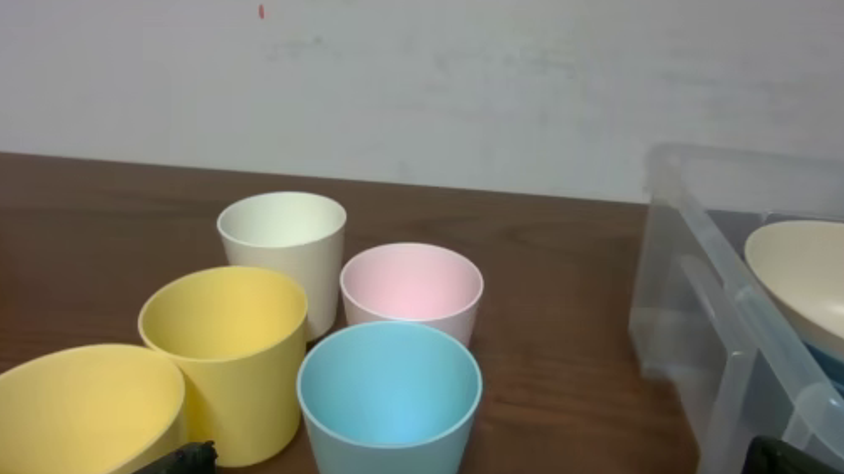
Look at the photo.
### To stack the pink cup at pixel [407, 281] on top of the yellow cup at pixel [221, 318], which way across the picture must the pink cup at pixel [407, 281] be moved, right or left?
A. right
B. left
B

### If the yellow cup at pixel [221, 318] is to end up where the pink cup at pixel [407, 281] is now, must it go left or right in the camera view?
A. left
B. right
B

